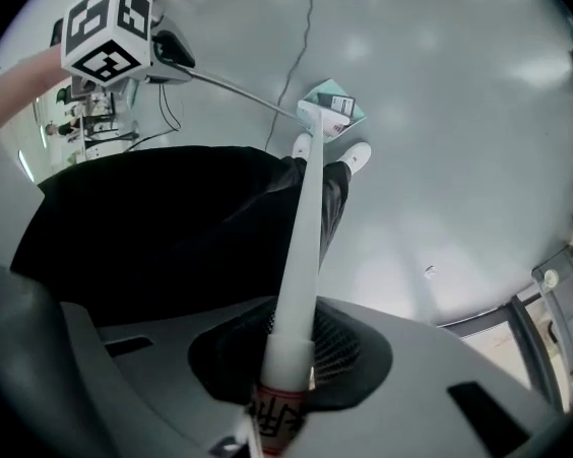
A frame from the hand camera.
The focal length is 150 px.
<question>Measure the straight-line distance from the spot at x=249, y=105 to the dustpan seen at x=336, y=107. [cm] Leave out the unit.</question>
<answer>48.9</answer>
<question>Is the scrap seen at x=429, y=271 further back in the scene than the dustpan seen at x=336, y=107? Write 1 for yes and 0 for no.</question>
<answer>1</answer>
<question>Depth to the spot at x=281, y=139, please. [cm] Leave out the unit.</question>
<answer>76.4</answer>
<question>depth check: the spot at x=233, y=114 vs the spot at x=399, y=175, which is farther</question>
<answer>spot at x=233, y=114</answer>
<question>how far away is the scrap seen at x=429, y=271 from the spot at x=351, y=155
[cm] Leave out the unit.</question>
<answer>87.4</answer>
<question>Camera-to-spot at x=249, y=105 range? [cm] Leave out the unit.</question>
<answer>70.8</answer>
